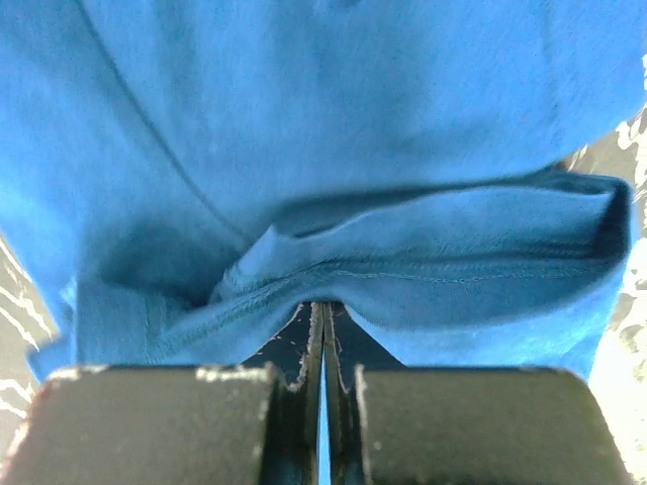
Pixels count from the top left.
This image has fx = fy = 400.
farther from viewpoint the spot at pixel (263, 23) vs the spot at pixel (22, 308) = The spot at pixel (22, 308).
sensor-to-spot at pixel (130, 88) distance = 12.4cm.
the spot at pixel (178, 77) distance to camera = 12.3cm.
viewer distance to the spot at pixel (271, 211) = 13.9cm.
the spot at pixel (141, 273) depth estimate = 14.7cm.
